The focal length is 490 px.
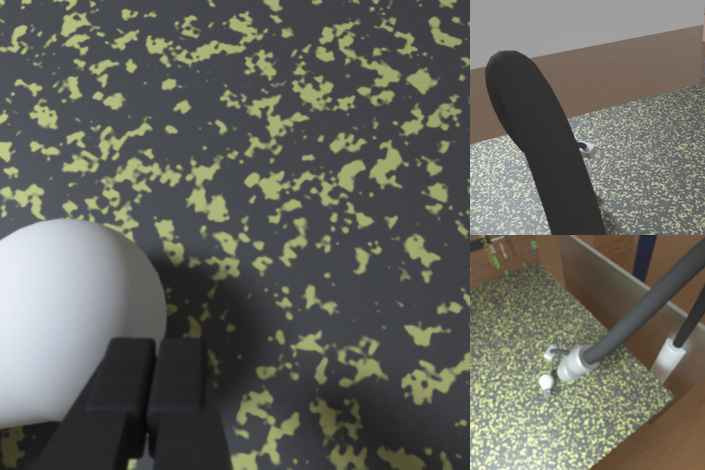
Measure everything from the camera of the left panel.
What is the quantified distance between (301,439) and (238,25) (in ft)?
0.491

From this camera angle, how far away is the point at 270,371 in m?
0.147

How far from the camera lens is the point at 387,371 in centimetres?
14.8

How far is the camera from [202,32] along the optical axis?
187 millimetres

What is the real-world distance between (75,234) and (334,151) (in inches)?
3.86

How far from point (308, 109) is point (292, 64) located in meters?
0.020

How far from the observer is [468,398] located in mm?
146

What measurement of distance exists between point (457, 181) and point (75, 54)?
0.480 feet

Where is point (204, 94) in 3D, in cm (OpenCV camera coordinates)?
(-1.1, -5.1, 17.8)

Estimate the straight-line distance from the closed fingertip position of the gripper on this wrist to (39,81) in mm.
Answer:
128

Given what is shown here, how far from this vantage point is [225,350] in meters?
0.149

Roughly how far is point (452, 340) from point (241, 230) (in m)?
0.073

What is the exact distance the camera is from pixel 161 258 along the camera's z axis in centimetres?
15.8

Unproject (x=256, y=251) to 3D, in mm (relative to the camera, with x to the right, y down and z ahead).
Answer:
(7, 5, 159)

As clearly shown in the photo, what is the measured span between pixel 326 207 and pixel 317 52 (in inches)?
2.50

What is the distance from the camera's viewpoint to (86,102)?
176mm

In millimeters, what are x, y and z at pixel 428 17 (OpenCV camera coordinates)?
(75, -84, 192)

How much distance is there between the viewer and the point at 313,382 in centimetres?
14.6

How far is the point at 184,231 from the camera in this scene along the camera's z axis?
16.1 cm
